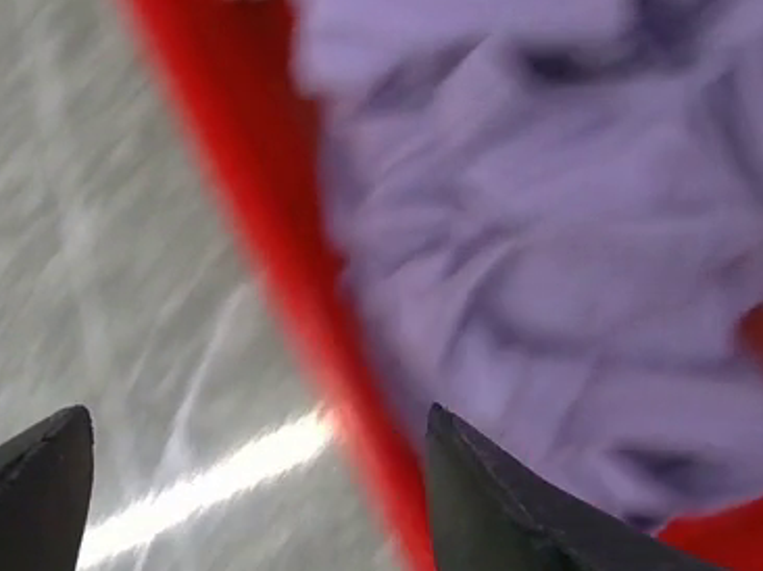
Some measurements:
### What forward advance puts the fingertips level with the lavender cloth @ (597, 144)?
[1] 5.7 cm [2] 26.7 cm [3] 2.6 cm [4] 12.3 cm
4

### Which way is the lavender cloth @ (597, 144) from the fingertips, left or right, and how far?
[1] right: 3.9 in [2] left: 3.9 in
1

